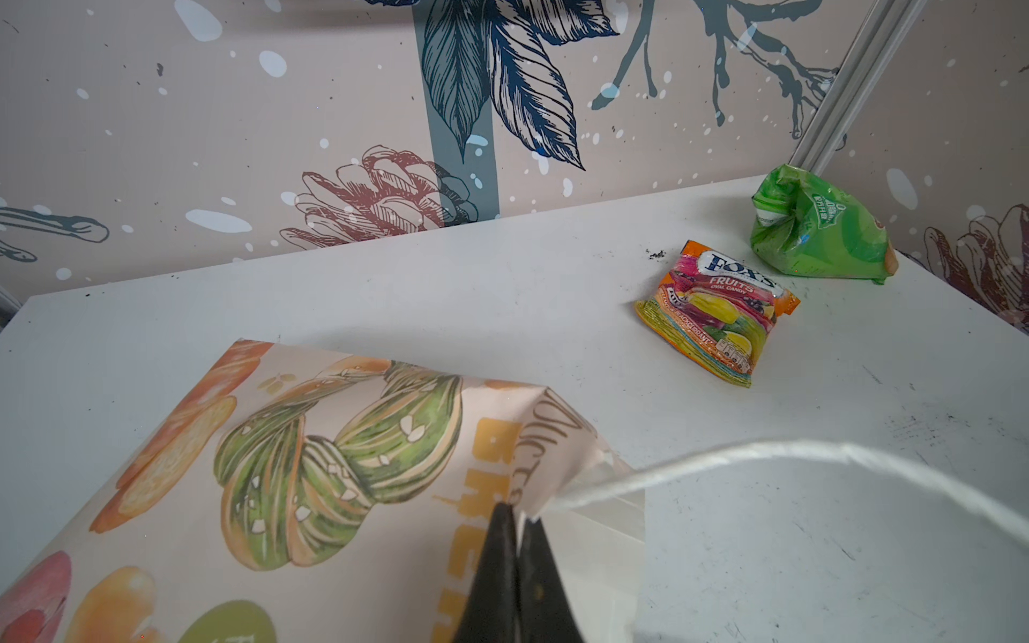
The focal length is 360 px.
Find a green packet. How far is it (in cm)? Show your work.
Position in the image: (816, 233)
Endpoints: (752, 197), (891, 275)
Size in the image = √((891 - 752)² + (275 - 197)²) = 159 px
Physical size ≈ 19.5 cm
Depth = focal length × physical size / size in the image = 360 × 19.5 / 159 = 44.2 cm
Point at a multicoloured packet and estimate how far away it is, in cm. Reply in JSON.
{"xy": [716, 304], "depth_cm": 38.2}
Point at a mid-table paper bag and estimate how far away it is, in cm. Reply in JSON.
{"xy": [295, 514], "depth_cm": 12.9}
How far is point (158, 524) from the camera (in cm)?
13.4
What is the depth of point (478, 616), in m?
0.062
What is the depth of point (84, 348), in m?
0.384
